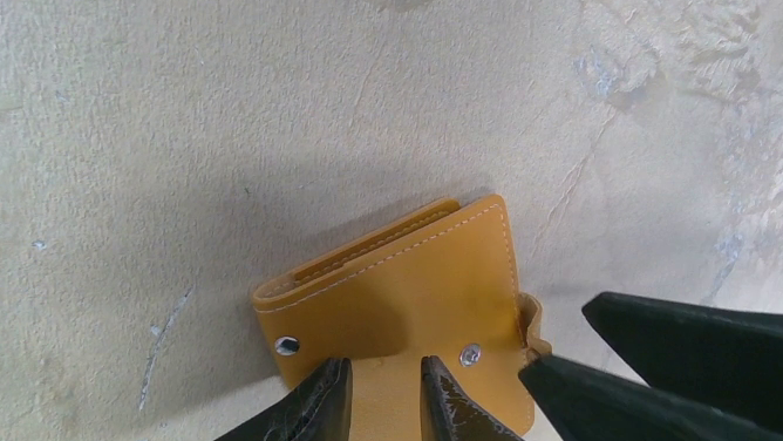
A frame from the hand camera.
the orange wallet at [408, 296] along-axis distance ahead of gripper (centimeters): 2
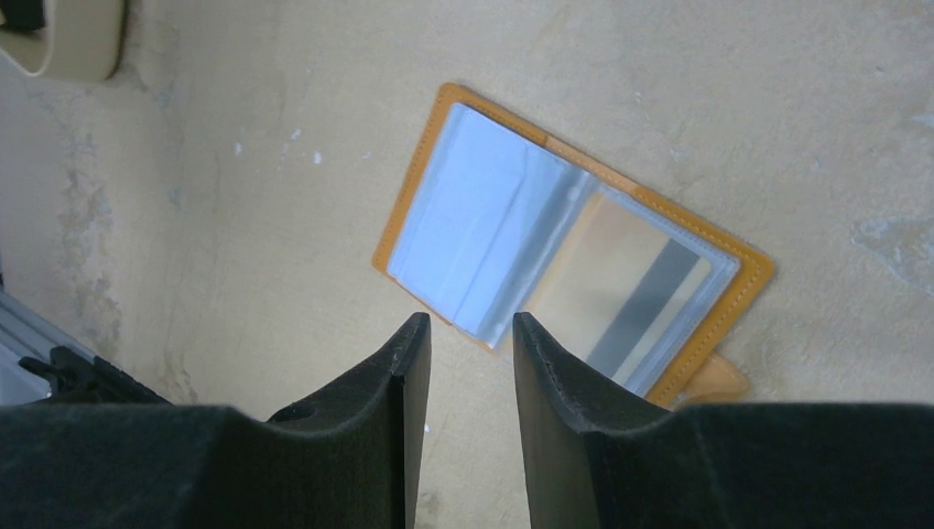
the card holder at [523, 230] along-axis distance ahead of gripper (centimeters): 7
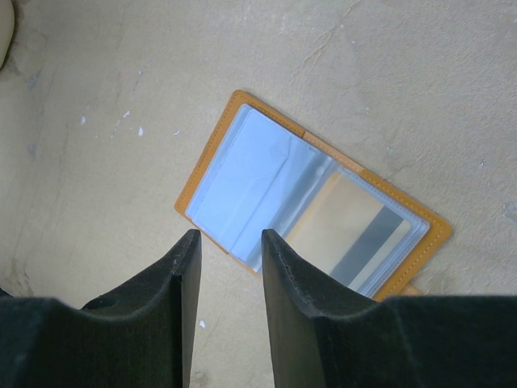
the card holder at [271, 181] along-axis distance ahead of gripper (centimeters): 8
